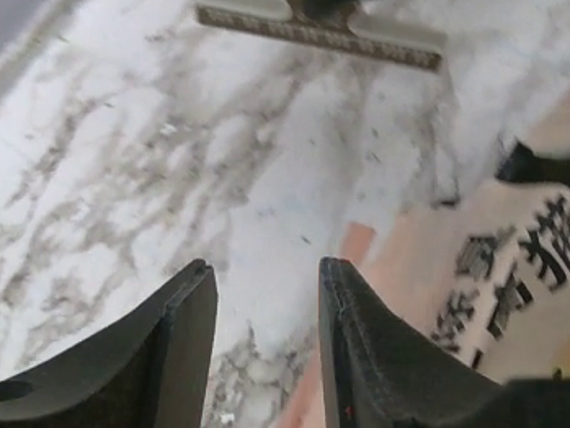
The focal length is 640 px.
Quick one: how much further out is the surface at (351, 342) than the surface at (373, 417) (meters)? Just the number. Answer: 0.025
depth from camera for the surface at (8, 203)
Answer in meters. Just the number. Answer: 0.479
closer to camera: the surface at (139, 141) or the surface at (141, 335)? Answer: surface at (141, 335)
